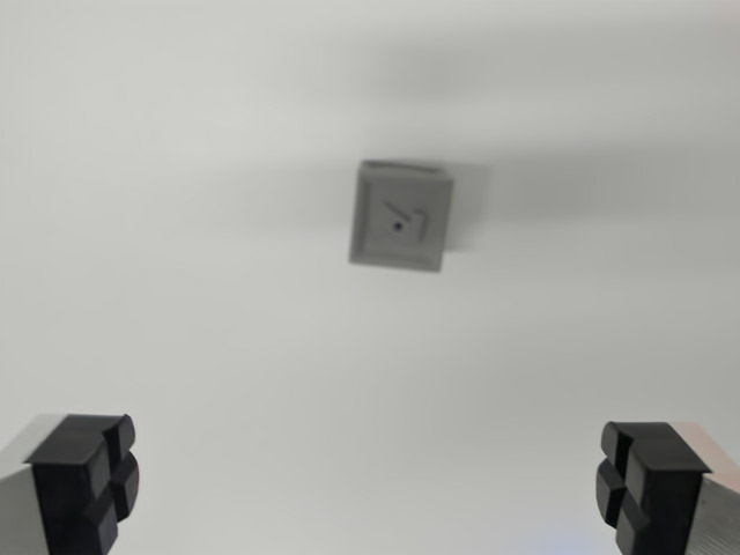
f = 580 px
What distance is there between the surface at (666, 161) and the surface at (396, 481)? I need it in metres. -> About 0.289 metres apart.
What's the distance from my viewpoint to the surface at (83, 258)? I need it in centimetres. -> Somewhere near 39.5 centimetres.
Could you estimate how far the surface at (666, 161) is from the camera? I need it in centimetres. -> That's 36.9 centimetres.
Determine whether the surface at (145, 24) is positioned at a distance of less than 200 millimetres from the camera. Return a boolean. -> false
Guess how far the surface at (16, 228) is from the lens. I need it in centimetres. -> It's about 39.0 centimetres away.
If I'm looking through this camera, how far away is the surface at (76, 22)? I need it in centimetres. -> The camera is 35.4 centimetres from the surface at (76, 22).
